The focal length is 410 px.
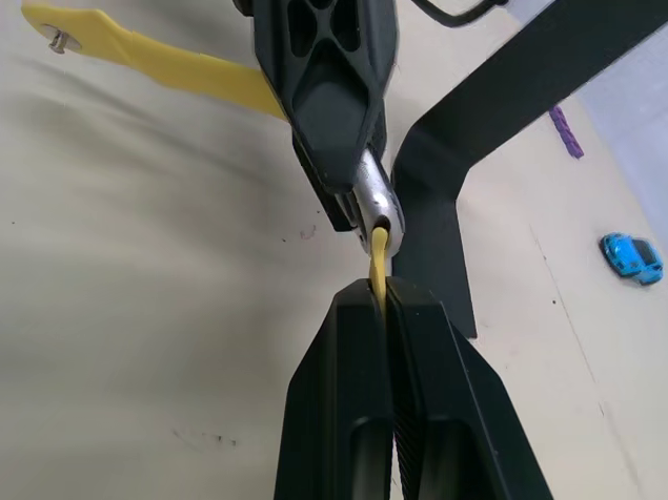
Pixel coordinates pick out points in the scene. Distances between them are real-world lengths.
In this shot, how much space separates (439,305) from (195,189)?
0.117 m

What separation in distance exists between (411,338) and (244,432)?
8.3 centimetres

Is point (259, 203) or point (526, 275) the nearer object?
point (259, 203)

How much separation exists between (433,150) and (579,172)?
35.6 centimetres

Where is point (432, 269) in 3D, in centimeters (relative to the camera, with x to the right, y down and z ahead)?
(5.3, 1.1, 22.3)

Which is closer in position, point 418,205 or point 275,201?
point 275,201

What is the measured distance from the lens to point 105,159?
0.145 meters

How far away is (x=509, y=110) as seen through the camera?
223 mm

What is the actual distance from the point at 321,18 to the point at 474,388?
0.074 metres

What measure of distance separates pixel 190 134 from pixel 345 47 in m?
0.111

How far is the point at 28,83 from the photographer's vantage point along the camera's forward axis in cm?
14.2

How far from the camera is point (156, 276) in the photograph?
0.136 m

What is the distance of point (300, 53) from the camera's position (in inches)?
3.30

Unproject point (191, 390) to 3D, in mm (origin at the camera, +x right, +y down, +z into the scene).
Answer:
(-43, 42, 125)

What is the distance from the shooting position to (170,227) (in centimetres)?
14.7

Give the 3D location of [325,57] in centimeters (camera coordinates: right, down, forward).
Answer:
(-0.2, -3.9, 8.3)

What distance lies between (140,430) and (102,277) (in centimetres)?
4.6

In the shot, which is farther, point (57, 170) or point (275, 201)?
point (275, 201)

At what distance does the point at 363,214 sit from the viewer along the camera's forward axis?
0.316ft

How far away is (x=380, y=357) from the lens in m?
0.066

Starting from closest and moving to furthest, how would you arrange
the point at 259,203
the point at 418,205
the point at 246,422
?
1. the point at 246,422
2. the point at 259,203
3. the point at 418,205

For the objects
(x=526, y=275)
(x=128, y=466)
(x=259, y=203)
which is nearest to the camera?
(x=128, y=466)

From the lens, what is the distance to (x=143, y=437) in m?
0.112
